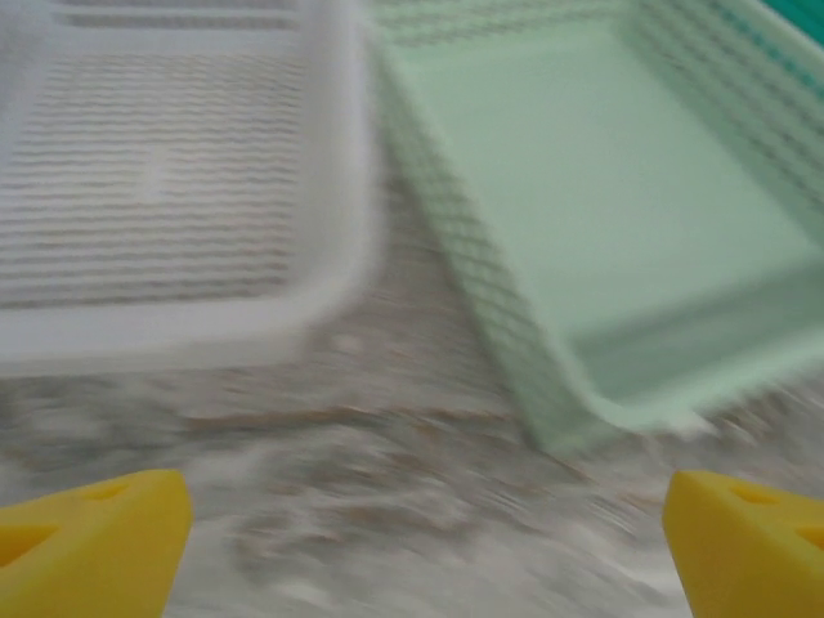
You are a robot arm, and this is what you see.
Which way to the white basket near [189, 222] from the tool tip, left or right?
left
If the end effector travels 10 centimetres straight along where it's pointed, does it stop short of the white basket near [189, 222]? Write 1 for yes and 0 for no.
1
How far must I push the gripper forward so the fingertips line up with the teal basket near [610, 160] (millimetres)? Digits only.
296
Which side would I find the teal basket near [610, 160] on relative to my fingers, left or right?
right
